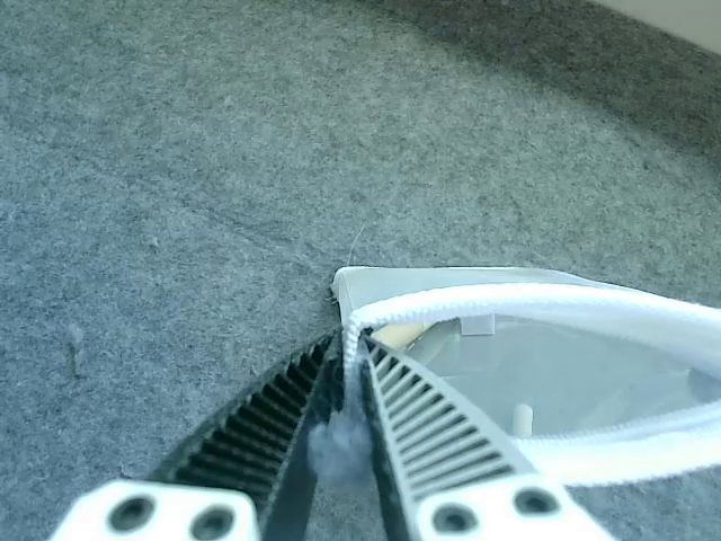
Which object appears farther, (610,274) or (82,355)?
(610,274)

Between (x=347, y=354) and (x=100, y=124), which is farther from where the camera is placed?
(x=100, y=124)

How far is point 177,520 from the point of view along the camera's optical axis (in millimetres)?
73

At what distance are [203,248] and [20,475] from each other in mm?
159

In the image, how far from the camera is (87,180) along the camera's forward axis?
335 mm

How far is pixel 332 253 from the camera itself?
0.338 metres

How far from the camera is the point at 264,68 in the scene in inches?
14.97

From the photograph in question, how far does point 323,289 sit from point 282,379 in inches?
8.47

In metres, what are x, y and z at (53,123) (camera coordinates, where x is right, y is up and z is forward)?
(-0.210, 0.102, 0.346)

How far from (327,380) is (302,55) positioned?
333 mm

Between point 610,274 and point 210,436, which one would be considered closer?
point 210,436

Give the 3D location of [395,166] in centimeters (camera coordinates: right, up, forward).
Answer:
(2.4, 7.7, 36.6)

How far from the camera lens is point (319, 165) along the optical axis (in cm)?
35.9

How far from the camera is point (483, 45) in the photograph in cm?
41.2

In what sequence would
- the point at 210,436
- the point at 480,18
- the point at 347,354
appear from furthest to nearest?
the point at 480,18
the point at 347,354
the point at 210,436

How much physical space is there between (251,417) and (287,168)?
0.275m

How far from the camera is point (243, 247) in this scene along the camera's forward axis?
1.090 feet

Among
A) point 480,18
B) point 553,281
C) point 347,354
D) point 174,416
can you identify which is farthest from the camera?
point 480,18

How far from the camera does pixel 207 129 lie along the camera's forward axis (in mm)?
358

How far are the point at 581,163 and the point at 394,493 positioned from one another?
36.0cm

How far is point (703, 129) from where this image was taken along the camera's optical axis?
0.410 metres

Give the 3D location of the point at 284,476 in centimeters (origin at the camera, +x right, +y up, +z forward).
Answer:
(-1.4, -3.5, 8.9)

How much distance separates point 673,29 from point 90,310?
19.34 inches
